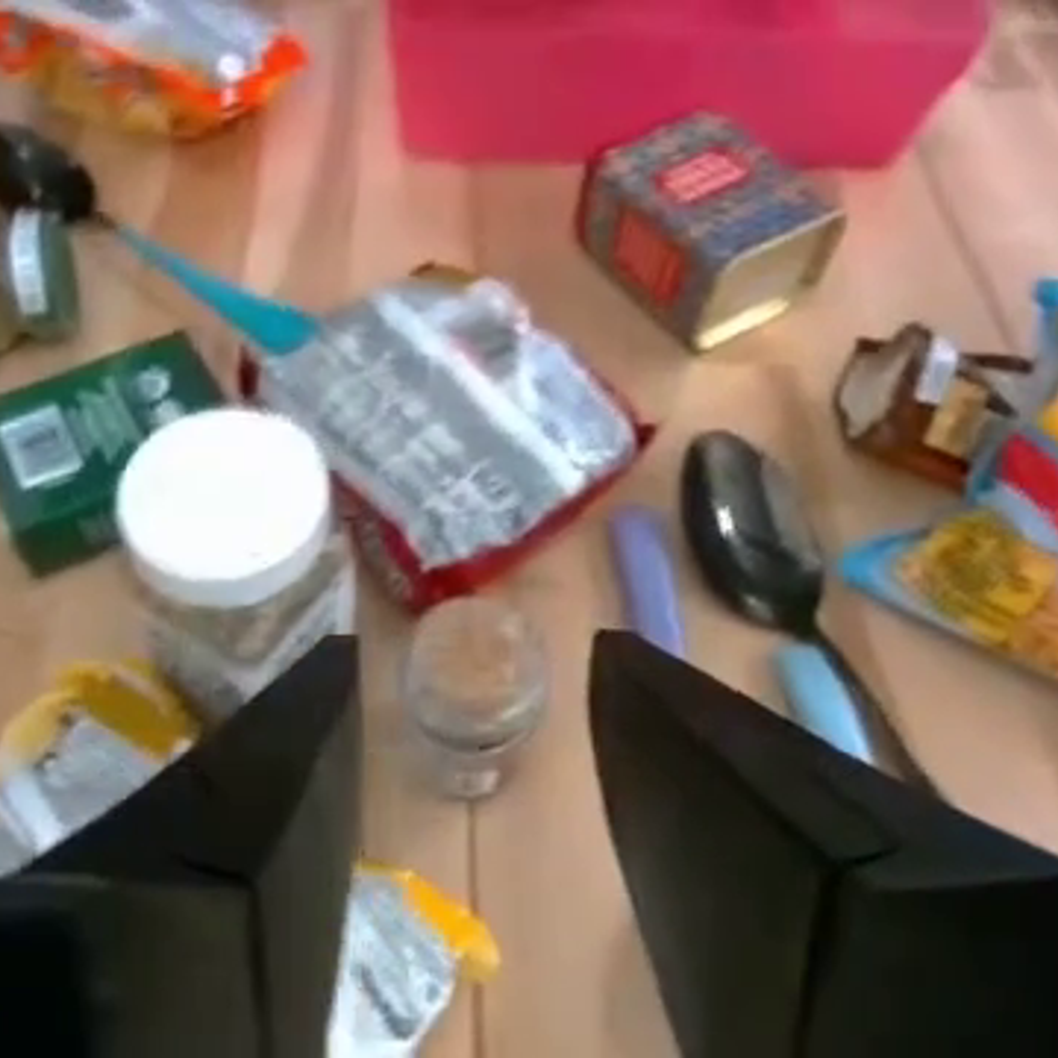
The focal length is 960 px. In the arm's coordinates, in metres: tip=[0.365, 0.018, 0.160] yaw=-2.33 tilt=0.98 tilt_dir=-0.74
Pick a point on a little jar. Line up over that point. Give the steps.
Little jar: at (471, 697)
Going straight down, the gripper lands at: (462, 970)
Error right in the image ≈ 0.003 m
Error up in the image ≈ 0.054 m
Image right, in the arm's axes = (cos(yaw), sin(yaw)) = (cos(-2.33), sin(-2.33)) = (-0.688, -0.725)
Image up, in the arm's axes = (-sin(yaw), cos(yaw)) = (0.725, -0.688)
Move = error right × image right + error up × image up = 0.003 × (-0.688, -0.725) + 0.054 × (0.725, -0.688) = (0.037, -0.039) m
Goal = tip + move = (0.365, 0.018) + (0.037, -0.039) = (0.402, -0.021) m
Distance to move = √(0.037² + (-0.039)²) = 0.054 m
Lined up before moving (within 0.02 m)? 0.054 ≥ 0.02, so no
